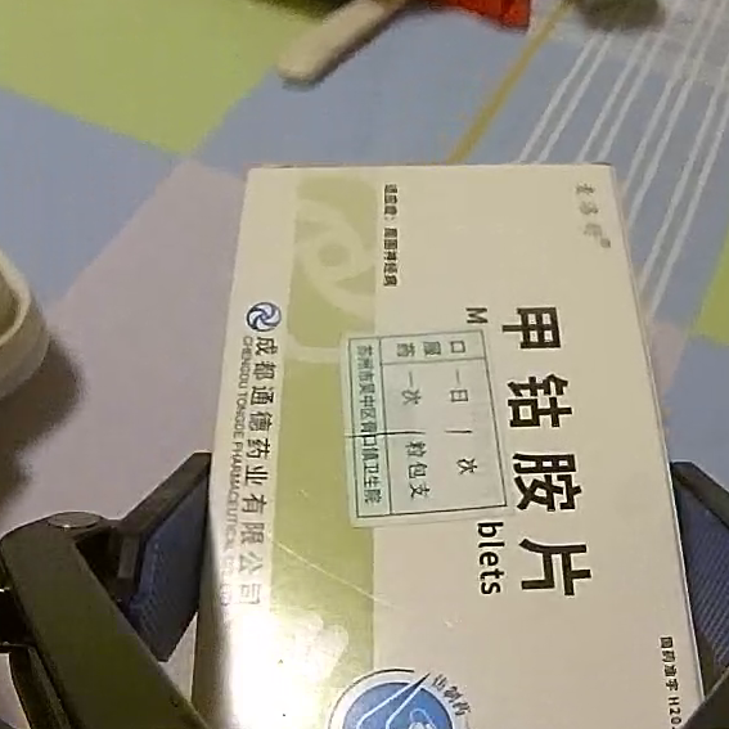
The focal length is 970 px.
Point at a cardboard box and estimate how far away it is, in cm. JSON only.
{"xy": [442, 498], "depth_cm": 12.6}
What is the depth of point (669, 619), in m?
0.11
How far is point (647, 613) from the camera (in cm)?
11.5
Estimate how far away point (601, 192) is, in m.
0.16
